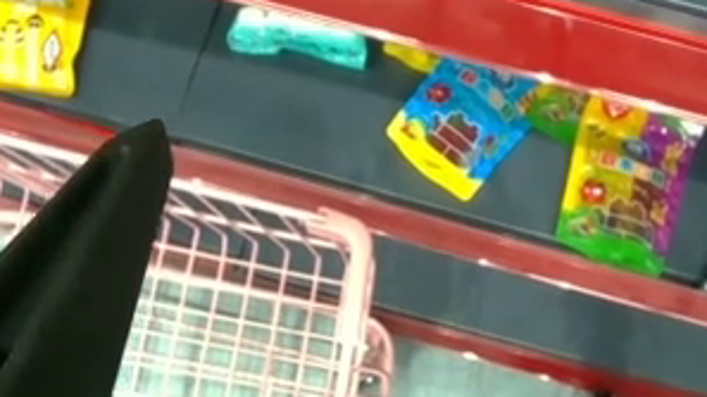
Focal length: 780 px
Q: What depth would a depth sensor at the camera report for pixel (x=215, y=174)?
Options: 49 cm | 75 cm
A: 75 cm
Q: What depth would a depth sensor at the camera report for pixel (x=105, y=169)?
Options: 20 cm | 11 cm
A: 11 cm
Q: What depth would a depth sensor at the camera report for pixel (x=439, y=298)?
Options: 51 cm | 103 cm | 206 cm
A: 103 cm
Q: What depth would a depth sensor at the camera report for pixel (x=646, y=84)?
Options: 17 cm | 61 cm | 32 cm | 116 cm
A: 32 cm
